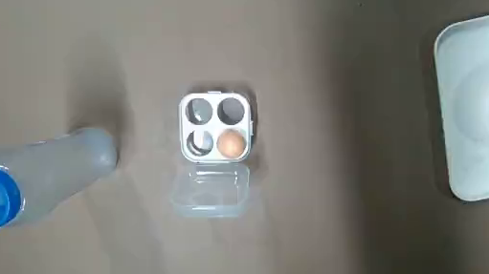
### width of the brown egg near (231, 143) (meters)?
About 0.040 m, judging by the image.

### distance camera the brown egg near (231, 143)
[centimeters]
I'd say 53.7 cm.

